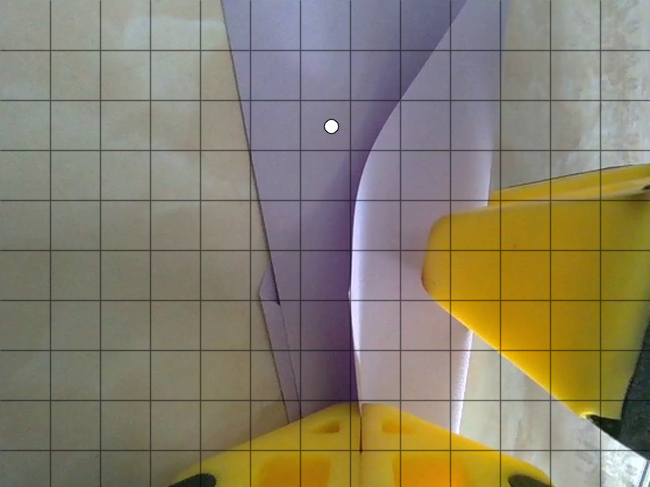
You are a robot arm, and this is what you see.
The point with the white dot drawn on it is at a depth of 9.5 cm.
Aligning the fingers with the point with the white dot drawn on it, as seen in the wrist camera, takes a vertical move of 5.4 cm up.
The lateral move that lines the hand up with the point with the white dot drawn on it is 0.6 cm left.
